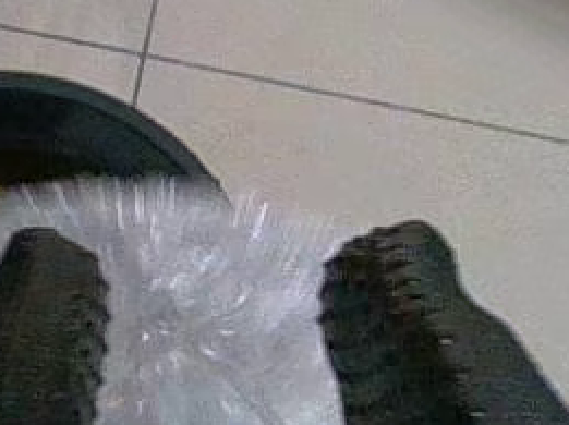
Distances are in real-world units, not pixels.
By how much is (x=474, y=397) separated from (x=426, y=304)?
0.014 m

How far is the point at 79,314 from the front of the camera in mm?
82

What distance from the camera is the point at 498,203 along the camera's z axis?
0.722 m

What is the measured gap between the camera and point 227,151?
691 millimetres

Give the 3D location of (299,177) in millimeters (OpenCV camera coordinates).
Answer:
(10, -27, 696)

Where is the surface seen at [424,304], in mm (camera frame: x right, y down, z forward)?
(13, 8, 84)

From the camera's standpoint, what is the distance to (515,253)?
71.2cm

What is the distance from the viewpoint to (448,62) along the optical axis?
2.471ft

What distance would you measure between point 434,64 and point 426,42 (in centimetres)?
2.1

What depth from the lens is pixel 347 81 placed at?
28.70 inches

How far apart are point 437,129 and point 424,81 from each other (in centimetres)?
4.3

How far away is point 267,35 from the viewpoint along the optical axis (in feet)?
2.388

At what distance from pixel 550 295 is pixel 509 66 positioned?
194mm

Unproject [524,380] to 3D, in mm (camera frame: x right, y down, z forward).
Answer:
(19, 14, 75)

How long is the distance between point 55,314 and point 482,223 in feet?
2.157

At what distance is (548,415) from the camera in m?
0.071

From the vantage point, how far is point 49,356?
0.073 m
